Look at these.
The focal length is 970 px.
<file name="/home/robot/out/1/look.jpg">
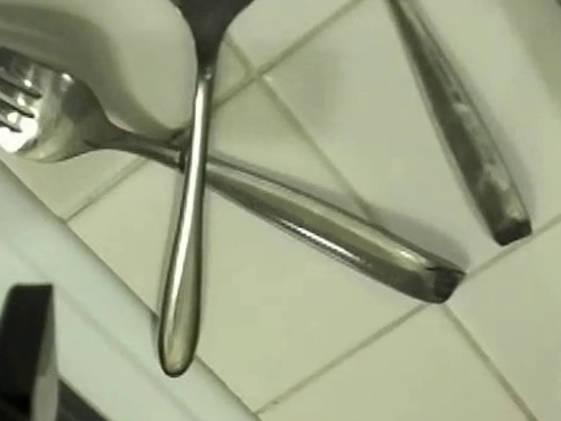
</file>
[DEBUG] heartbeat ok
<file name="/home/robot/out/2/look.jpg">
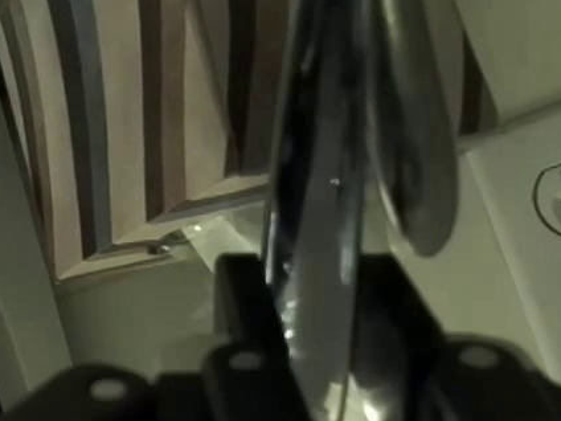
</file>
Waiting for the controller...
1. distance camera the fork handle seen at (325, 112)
approximately 15.4 cm
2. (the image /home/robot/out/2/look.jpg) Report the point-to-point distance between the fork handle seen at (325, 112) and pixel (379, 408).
approximately 4.6 cm
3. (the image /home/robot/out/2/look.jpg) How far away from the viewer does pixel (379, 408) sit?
approximately 14.9 cm
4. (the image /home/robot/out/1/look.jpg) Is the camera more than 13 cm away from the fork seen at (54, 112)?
yes
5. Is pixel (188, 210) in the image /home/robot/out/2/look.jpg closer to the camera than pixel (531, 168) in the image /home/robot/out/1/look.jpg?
yes
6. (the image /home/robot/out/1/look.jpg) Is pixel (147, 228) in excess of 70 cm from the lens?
no
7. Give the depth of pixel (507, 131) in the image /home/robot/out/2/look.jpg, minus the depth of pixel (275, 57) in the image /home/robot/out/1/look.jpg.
10.9 cm
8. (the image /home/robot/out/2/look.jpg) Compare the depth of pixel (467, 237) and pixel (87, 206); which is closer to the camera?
pixel (87, 206)
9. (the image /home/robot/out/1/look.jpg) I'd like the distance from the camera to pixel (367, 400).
approximately 38.7 cm
